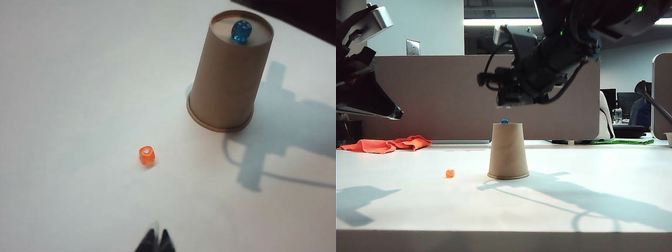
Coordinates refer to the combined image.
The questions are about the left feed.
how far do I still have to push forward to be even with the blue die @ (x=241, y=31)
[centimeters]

approx. 15.3 centimeters

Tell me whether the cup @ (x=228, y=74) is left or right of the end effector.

right

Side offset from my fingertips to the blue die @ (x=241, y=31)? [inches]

right by 2.1 inches

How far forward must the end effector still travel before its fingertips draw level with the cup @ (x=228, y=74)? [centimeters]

approx. 15.3 centimeters

